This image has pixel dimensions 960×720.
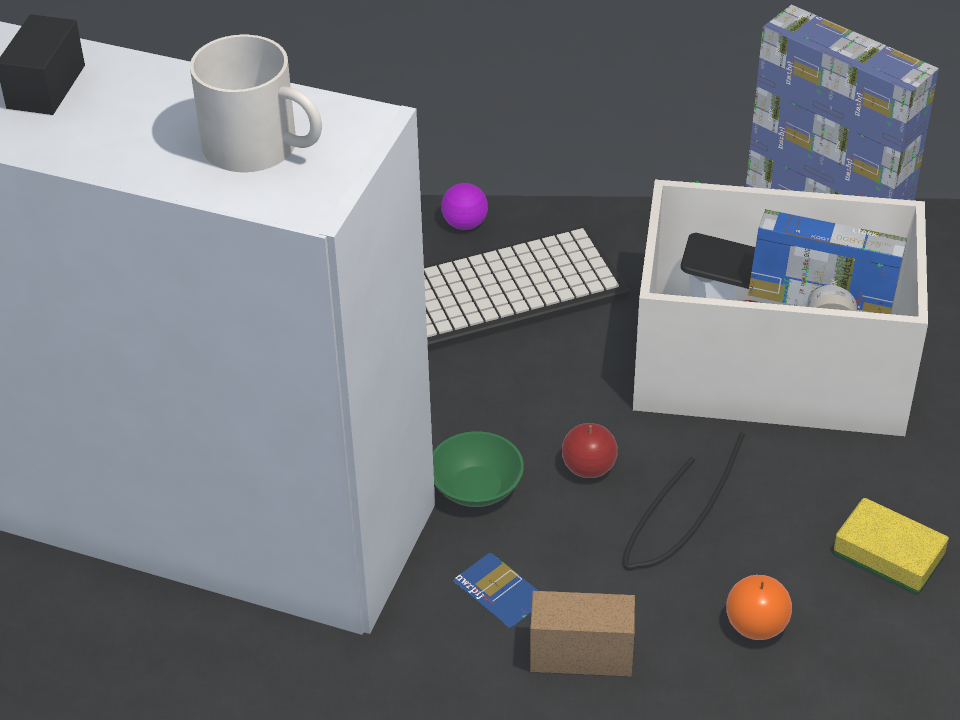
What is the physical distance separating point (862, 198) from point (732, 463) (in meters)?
0.335

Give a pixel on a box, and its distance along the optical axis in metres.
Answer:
(824, 260), 2.026 metres

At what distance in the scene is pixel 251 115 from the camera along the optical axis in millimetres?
1574

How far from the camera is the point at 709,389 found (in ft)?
6.873

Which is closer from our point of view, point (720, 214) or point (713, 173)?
point (720, 214)

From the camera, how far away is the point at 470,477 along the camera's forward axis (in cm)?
206.1

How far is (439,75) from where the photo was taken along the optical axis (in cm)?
362.4

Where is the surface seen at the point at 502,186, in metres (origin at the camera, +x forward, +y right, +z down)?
(3.384, 0.040, -0.307)

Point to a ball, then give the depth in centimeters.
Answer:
[464,206], 232.0 centimeters

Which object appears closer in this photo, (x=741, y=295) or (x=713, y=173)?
(x=741, y=295)

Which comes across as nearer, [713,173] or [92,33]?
[713,173]

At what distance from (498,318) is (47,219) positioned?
698mm

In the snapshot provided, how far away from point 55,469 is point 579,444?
544 mm

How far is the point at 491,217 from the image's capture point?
237.7 cm

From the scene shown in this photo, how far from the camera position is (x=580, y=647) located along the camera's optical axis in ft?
6.063

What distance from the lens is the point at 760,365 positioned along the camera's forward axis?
81.04 inches

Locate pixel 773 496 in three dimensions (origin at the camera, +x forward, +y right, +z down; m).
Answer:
(2.041, 0.314, 0.146)

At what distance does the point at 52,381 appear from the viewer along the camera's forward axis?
5.944 ft

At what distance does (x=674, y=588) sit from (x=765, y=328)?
0.294 m
